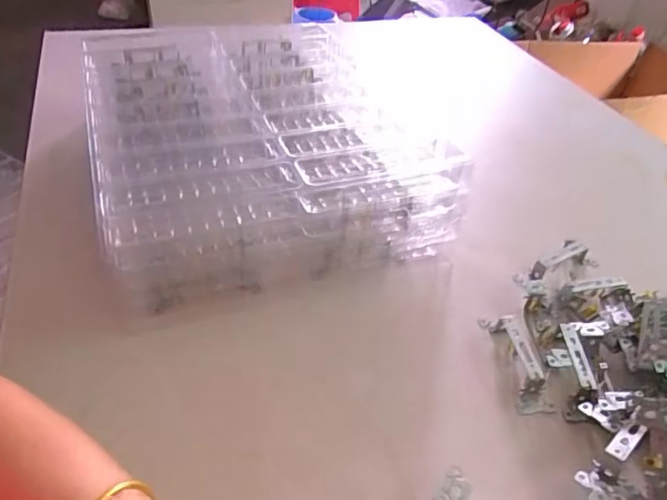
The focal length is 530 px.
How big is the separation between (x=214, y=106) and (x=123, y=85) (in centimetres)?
11.0

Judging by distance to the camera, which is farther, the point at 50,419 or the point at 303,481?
the point at 303,481

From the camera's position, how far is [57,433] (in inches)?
12.39

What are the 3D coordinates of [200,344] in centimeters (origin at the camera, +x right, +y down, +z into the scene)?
(-11.8, 8.4, 47.1)

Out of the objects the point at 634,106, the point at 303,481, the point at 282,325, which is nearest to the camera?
the point at 303,481

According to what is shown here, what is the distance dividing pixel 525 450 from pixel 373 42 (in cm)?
107.8

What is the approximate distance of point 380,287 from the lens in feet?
1.773

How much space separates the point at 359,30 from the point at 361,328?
36.92 inches

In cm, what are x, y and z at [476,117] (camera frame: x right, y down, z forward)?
(36.6, -33.9, 136.1)

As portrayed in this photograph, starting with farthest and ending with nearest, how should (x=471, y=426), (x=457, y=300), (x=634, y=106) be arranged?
(x=634, y=106), (x=457, y=300), (x=471, y=426)

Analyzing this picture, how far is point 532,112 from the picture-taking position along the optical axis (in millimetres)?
1163

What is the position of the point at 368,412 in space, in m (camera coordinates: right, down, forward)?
(0.028, 0.133, 0.434)

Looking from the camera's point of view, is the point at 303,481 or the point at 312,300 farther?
the point at 312,300

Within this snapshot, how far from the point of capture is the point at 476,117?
1361mm

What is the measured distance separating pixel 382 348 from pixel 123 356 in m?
0.224

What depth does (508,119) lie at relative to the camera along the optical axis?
4.050 feet

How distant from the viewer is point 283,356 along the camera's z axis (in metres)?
0.467

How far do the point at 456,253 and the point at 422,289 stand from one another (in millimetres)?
79

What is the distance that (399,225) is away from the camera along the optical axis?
21.81 inches

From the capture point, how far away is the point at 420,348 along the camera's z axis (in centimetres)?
48.8

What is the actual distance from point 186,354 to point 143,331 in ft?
0.156

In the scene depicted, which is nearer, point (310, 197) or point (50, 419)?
point (50, 419)

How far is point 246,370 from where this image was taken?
0.454 meters
